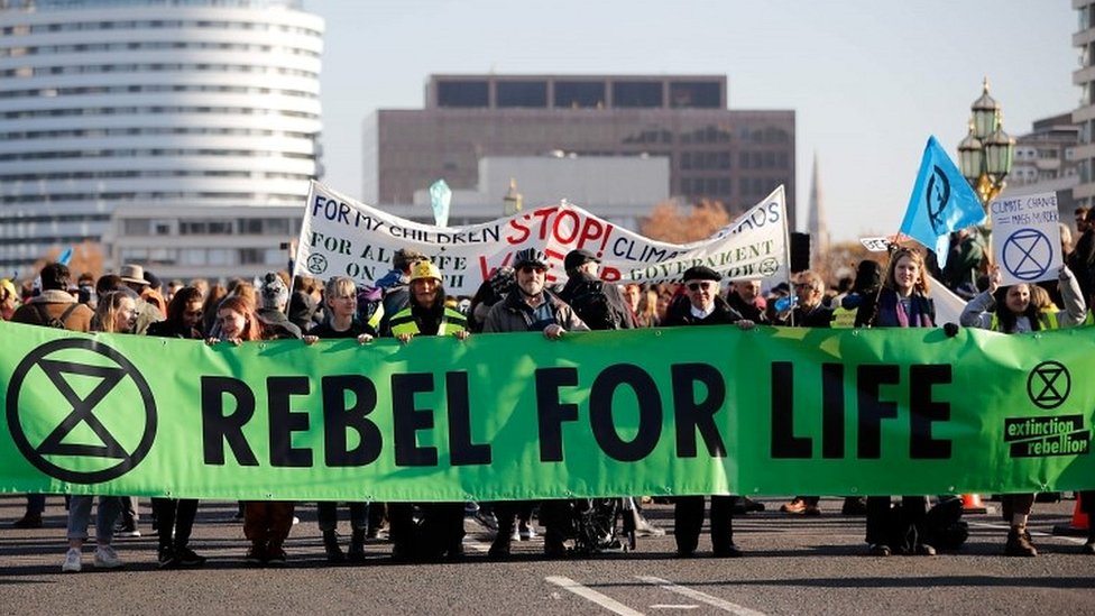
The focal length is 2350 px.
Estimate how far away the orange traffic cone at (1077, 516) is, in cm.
1660.9
